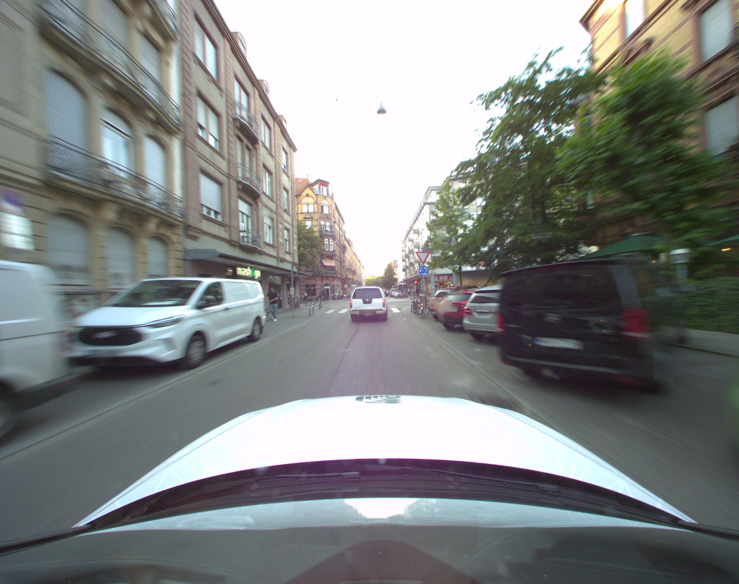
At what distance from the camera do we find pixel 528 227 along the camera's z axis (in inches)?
473

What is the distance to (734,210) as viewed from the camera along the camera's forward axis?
9.51 m

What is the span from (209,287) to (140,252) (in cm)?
488

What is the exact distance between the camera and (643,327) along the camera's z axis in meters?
3.30

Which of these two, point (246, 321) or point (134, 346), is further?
point (246, 321)

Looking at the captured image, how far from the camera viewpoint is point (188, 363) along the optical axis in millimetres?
5615

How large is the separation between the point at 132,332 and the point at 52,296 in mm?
1855

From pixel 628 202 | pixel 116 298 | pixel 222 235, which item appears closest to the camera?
pixel 116 298

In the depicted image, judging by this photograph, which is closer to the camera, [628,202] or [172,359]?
[172,359]

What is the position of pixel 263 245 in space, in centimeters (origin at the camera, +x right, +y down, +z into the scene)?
(-758, -297, 1874)

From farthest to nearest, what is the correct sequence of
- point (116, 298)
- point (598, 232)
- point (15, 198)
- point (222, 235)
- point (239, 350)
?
point (598, 232) → point (222, 235) → point (239, 350) → point (116, 298) → point (15, 198)

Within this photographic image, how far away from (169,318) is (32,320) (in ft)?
7.12

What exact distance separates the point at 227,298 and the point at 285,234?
18.6m

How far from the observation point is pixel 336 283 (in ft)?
168

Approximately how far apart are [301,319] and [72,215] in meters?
9.65

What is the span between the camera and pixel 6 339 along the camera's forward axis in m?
2.83

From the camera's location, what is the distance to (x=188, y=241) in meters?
11.5

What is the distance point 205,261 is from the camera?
40.5ft

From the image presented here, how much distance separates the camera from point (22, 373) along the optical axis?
3013mm

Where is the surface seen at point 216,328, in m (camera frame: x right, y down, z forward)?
(-3.69, 0.88, 6.45)

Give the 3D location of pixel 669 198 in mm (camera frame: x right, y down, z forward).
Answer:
(8584, -2652, 8055)

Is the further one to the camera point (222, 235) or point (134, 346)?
point (222, 235)

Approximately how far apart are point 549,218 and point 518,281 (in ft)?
41.6
